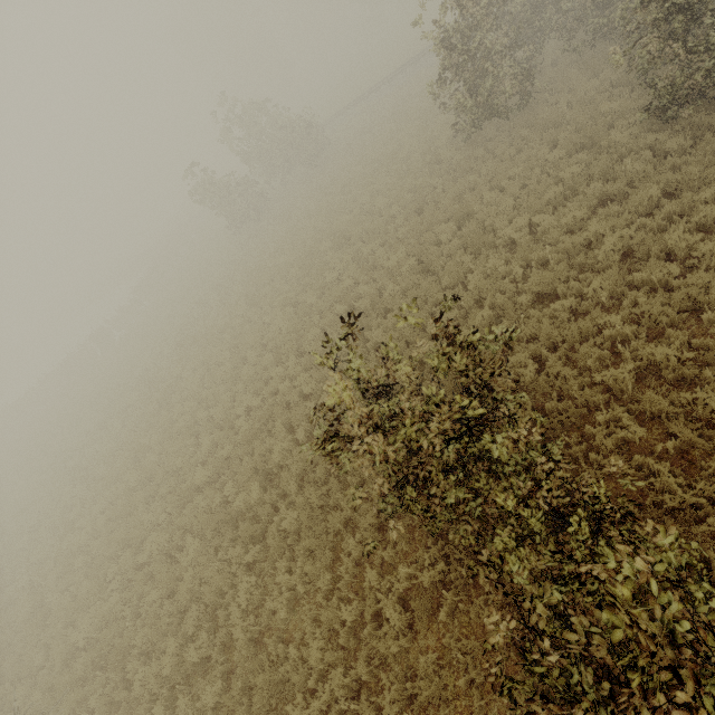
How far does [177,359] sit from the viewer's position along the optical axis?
19.3 m

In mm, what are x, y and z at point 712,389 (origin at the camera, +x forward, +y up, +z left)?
(5645, -503, -5600)

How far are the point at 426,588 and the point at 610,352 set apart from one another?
581cm

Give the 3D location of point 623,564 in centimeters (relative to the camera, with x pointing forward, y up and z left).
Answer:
(227, -131, -169)

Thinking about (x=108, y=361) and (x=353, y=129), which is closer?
(x=108, y=361)

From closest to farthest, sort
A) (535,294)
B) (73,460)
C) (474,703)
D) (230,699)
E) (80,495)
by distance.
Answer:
(474,703) → (230,699) → (535,294) → (80,495) → (73,460)

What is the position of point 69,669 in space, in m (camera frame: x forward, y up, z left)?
(9.50, -8.30, 7.64)

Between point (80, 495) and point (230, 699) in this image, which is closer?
point (230, 699)

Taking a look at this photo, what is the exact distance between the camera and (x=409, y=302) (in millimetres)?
11562

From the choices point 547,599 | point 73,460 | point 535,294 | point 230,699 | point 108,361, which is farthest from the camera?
point 108,361

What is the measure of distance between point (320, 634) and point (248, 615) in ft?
7.00

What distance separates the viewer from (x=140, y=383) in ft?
66.9

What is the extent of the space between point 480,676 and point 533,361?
5775 millimetres

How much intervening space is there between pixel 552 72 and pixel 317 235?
479 inches

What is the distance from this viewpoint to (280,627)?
288 inches

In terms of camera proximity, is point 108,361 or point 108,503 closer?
point 108,503

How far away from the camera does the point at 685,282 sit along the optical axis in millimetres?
6922

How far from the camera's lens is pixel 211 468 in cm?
1144

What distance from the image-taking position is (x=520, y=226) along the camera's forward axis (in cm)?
1059

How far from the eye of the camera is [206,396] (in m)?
14.3
